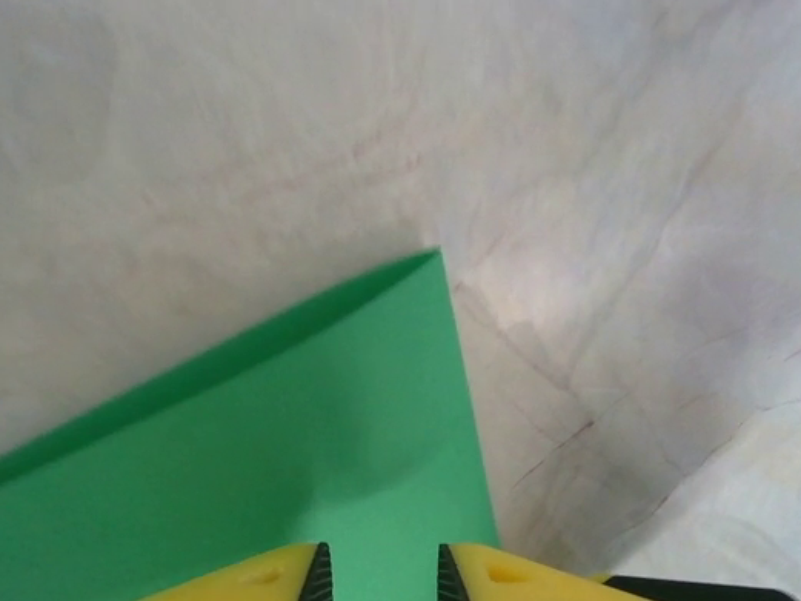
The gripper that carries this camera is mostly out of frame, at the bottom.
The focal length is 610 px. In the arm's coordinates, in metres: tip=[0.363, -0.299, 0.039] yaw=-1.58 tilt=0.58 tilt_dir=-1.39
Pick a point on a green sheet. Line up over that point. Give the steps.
Green sheet: pixel (320, 426)
Spot straight below the gripper: (327, 514)
Gap right in the picture ≈ -0.001 m
Gap up in the picture ≈ 0.018 m
Picture right, in the arm's axes = (cos(yaw), sin(yaw)) = (cos(-1.58), sin(-1.58)) = (-0.009, -1.000)
Picture up, in the arm's axes = (-sin(yaw), cos(yaw)) = (1.000, -0.009)
Move = gap right × picture right + gap up × picture up = -0.001 × (-0.009, -1.000) + 0.018 × (1.000, -0.009) = (0.018, 0.001) m
New position = tip + move = (0.363, -0.299) + (0.018, 0.001) = (0.381, -0.298) m
Distance to move = √(0.018² + 0.001²) = 0.018 m
Lined up already (within 0.02 m)? 0.018 < 0.02, so yes
